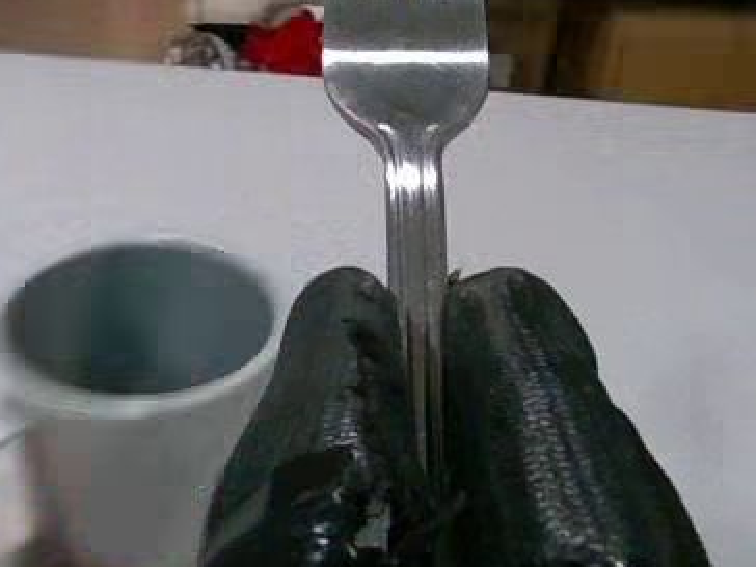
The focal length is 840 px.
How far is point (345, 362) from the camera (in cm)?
7.3
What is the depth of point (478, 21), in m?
0.120
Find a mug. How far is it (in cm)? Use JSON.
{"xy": [133, 345], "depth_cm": 26.0}
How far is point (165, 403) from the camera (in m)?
0.201
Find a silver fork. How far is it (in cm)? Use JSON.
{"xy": [406, 57], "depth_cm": 11.9}
